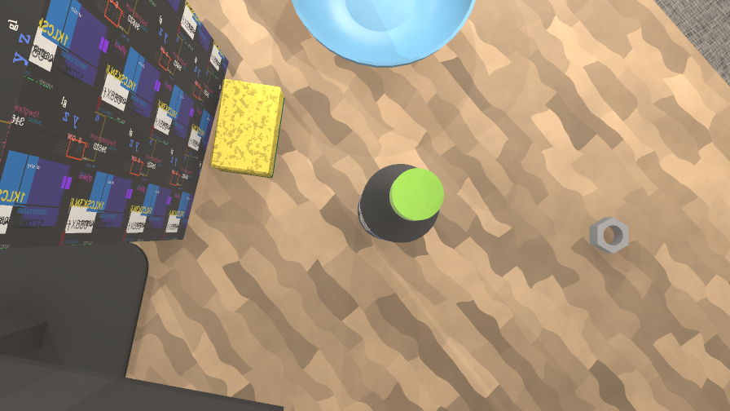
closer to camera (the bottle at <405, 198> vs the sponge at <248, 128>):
The bottle
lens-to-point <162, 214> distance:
43.7cm
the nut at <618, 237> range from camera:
51.6cm
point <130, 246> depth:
49.8cm
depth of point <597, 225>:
51.0cm
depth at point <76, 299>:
49.3cm
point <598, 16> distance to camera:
53.7cm
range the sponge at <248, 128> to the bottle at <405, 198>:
24.8cm
